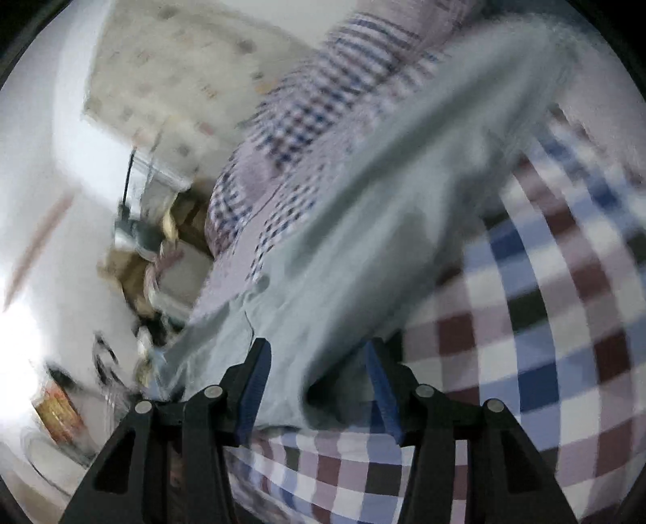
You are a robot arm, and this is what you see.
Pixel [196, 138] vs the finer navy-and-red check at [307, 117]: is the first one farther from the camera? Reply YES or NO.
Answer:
YES
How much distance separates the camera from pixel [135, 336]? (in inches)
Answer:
62.6
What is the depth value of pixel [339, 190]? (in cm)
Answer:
30.9
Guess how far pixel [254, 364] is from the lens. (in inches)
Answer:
3.8
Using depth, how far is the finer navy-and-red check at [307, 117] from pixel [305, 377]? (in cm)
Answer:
79.9
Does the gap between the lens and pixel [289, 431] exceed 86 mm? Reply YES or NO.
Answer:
YES
